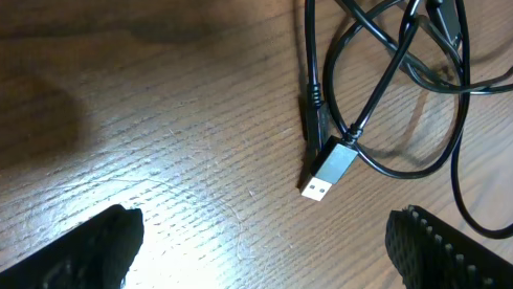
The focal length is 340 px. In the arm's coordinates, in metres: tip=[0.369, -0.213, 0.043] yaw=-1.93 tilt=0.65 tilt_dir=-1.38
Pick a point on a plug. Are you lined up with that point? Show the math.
Plug: at (331, 163)
Spot straight below the gripper: (194, 172)
Gap right in the picture ≈ 0.065 m
Gap up in the picture ≈ -0.003 m
Picture right, in the arm's axes = (cos(yaw), sin(yaw)) = (cos(-1.93), sin(-1.93)) = (-0.352, -0.936)
Picture up, in the arm's axes = (-sin(yaw), cos(yaw)) = (0.936, -0.352)
Move = gap right × picture right + gap up × picture up = 0.065 × (-0.352, -0.936) + (-0.003) × (0.936, -0.352) = (-0.026, -0.060) m
Goal = tip + move = (0.369, -0.213) + (-0.026, -0.060) = (0.343, -0.273) m
Length of the move = √((-0.026)² + (-0.060)²) = 0.065 m
Lined up (within 0.02 m)? 0.065 ≥ 0.02, so no
